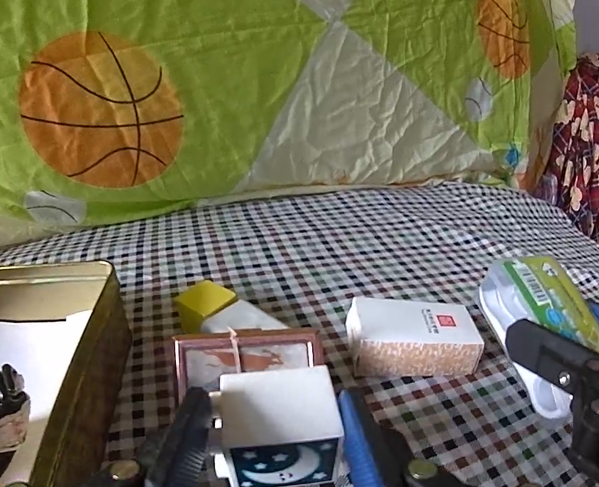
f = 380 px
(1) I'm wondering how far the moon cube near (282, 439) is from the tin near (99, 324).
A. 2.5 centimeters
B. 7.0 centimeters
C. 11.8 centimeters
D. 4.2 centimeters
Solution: C.
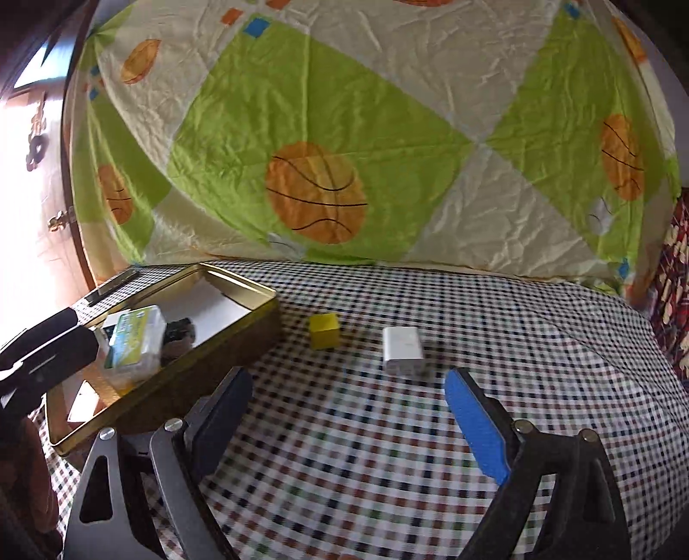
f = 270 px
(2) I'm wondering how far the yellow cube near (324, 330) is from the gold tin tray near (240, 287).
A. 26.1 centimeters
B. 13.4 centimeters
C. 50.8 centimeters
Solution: B.
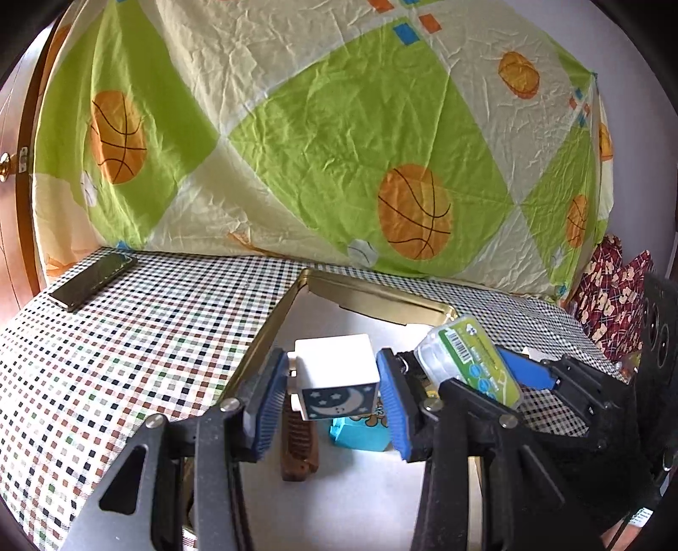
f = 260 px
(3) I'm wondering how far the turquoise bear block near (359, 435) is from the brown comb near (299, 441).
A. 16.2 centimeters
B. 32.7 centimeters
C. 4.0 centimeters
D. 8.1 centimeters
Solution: C.
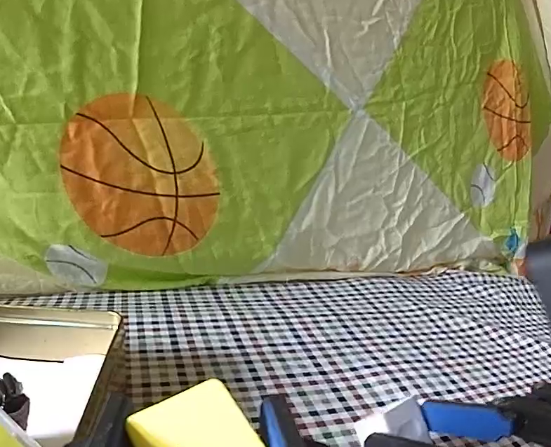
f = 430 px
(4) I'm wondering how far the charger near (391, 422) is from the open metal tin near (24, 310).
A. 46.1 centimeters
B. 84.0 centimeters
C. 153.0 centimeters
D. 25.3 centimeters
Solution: D.
